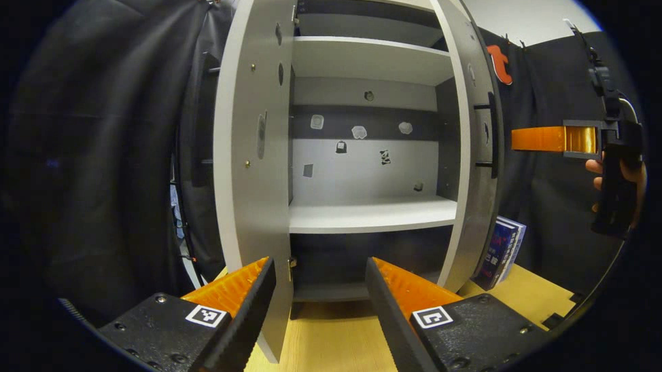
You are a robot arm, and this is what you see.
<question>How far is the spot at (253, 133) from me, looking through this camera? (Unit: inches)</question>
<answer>about 6.9 inches</answer>
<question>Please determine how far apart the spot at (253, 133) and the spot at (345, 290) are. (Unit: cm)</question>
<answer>about 42.5 centimetres</answer>
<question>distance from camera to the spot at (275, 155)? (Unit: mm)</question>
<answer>about 271 millimetres</answer>
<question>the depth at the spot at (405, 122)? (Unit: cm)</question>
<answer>about 66.0 centimetres</answer>
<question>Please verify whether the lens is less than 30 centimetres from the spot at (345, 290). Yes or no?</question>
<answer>no</answer>
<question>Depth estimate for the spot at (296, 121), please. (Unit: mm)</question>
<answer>about 641 millimetres</answer>
